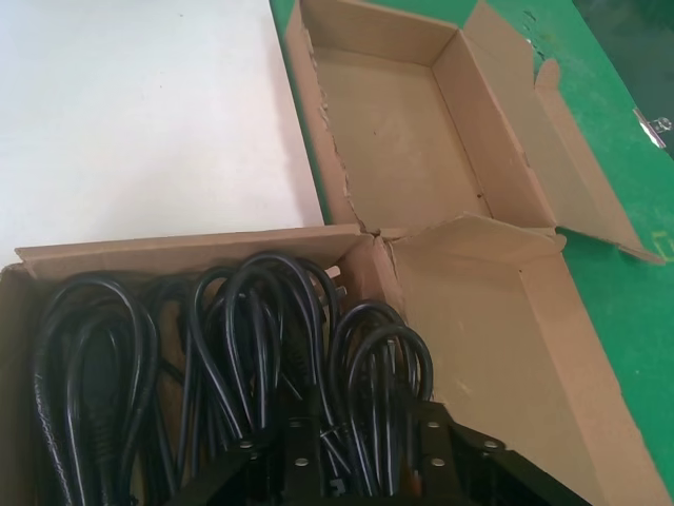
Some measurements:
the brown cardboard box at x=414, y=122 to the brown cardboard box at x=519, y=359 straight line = 23.5 centimeters
